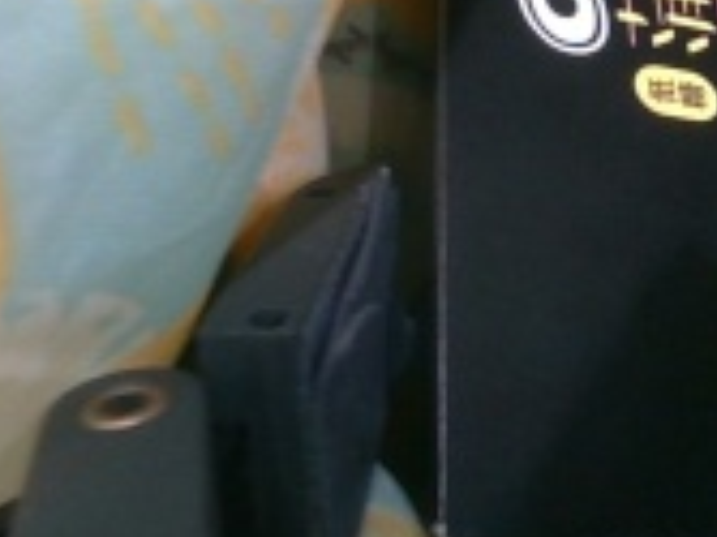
sensor-to-surface at [332, 251] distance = 7.9 centimeters.
distance from camera to the surface at [551, 234] = 8.8 centimeters.
measured depth of the surface at [302, 526] = 7.4 centimeters.
the surface at [62, 285] depth value = 9.7 centimeters.
range to the surface at [465, 109] = 9.2 centimeters.
